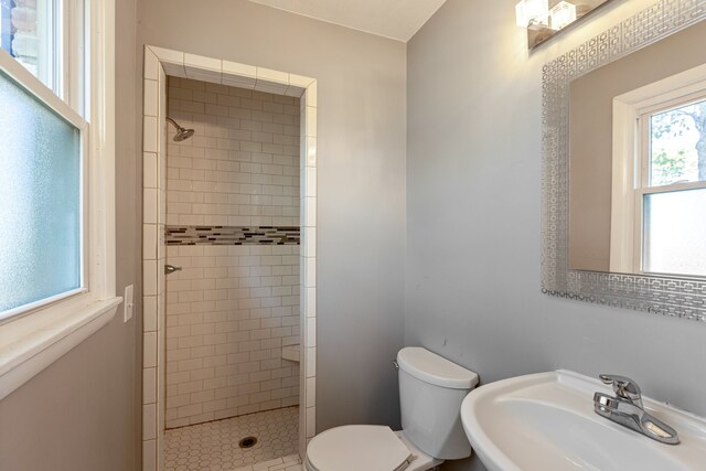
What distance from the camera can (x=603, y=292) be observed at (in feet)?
2.84

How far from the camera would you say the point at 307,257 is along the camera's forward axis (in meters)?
1.62

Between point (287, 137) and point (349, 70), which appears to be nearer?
point (349, 70)

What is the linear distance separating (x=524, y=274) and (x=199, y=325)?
2.09m

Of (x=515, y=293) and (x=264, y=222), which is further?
(x=264, y=222)

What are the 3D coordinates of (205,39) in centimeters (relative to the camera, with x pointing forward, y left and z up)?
(144, 69, 92)

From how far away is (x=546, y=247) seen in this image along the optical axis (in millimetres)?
1017

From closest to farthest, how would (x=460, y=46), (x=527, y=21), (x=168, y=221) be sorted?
(x=527, y=21), (x=460, y=46), (x=168, y=221)

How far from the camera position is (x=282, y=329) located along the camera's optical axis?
7.94 feet

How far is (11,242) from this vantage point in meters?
0.52

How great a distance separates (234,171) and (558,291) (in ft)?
6.91

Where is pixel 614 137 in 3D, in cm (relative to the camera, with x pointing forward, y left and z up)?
(86, -73, 27)

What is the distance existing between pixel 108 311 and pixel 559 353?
4.39 ft

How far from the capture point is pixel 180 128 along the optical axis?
2.07 m

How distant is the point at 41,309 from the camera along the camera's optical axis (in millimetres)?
582

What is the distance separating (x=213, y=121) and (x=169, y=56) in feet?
2.88

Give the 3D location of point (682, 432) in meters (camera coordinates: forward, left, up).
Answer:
(0.68, -0.72, -0.43)

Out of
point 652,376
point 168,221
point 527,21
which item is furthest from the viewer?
point 168,221

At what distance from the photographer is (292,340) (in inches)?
96.5

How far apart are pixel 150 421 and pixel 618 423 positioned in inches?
65.6

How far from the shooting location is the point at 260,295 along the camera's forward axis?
7.73ft

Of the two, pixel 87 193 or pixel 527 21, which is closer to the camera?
pixel 87 193

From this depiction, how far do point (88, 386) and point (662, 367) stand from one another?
1.40 m
